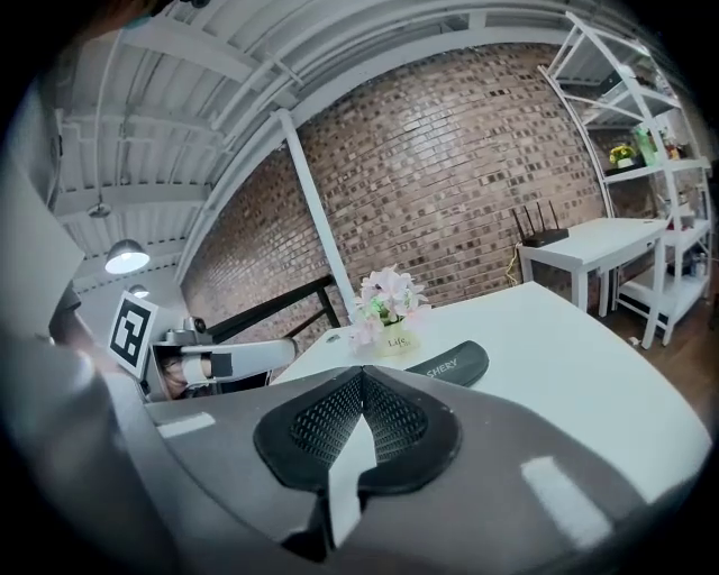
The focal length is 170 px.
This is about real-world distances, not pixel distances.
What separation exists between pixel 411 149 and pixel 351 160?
1.458 ft

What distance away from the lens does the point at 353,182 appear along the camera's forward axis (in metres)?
1.15

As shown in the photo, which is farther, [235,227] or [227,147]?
[235,227]

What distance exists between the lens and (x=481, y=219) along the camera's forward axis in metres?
0.91

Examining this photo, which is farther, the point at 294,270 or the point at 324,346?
the point at 294,270

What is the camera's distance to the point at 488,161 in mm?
785

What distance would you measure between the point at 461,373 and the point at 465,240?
102.0 cm

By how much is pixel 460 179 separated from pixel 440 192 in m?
0.15

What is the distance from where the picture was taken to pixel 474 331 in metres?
0.34

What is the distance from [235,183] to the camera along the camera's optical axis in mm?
1596

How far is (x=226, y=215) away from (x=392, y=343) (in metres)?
2.56

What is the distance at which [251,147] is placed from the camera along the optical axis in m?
1.24

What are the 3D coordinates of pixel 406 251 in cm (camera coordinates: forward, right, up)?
(114.3, 31.0, 22.5)

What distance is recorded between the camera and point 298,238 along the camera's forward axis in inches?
57.03

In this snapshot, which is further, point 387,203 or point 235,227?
point 235,227

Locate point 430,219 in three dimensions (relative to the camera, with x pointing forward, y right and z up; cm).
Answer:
(102.9, 45.4, 41.9)

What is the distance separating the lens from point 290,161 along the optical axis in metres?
1.28
